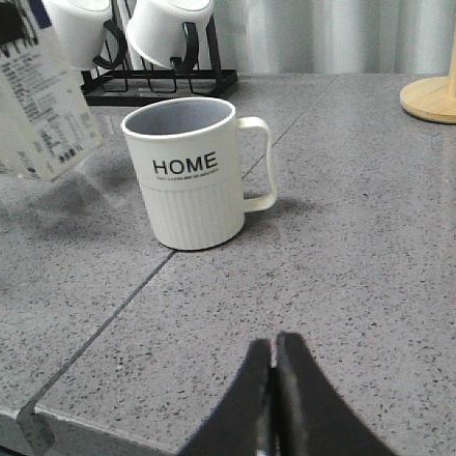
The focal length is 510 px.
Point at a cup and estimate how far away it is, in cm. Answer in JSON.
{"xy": [181, 139], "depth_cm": 34.0}
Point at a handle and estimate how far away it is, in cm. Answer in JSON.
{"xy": [261, 202], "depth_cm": 42.0}
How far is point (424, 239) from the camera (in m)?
0.379
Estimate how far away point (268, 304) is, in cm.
33.3
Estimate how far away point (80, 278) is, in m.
0.377
